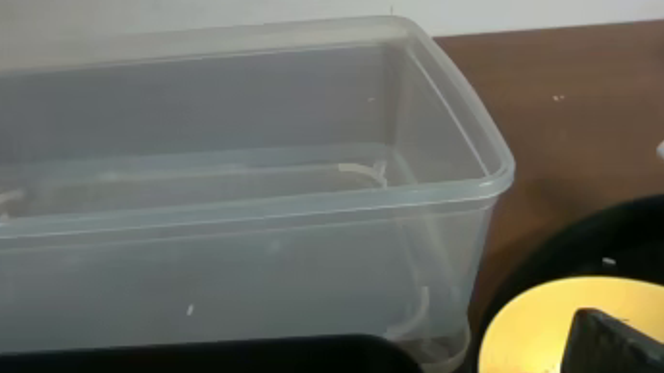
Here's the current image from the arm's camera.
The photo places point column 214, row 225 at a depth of 23.7 centimetres.
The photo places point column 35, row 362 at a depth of 24.3 centimetres.
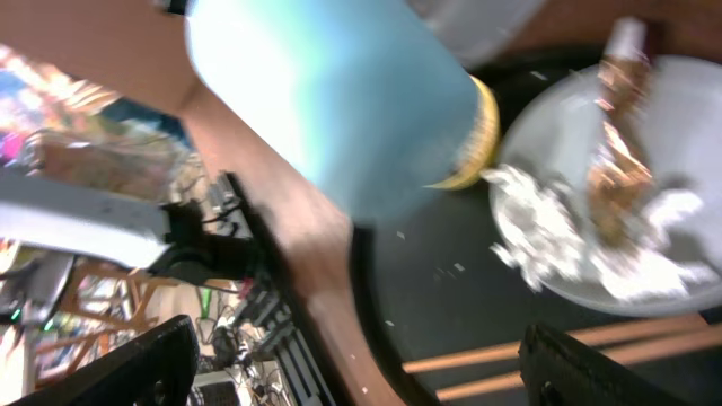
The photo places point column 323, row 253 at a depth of 48.8 centimetres.
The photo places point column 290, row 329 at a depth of 46.3 centimetres.
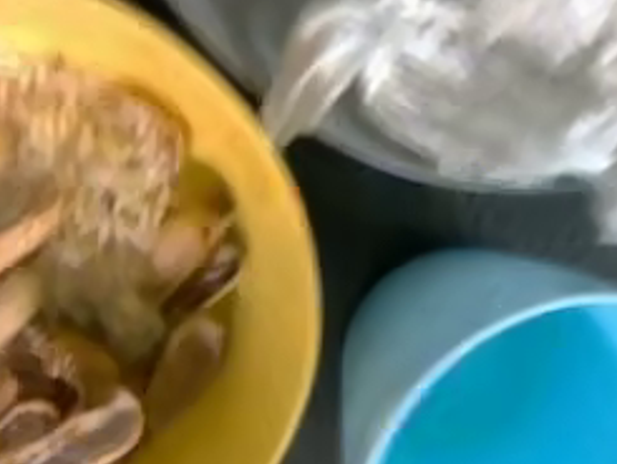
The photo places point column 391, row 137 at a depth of 17.1 centimetres.
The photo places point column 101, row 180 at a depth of 17.9 centimetres.
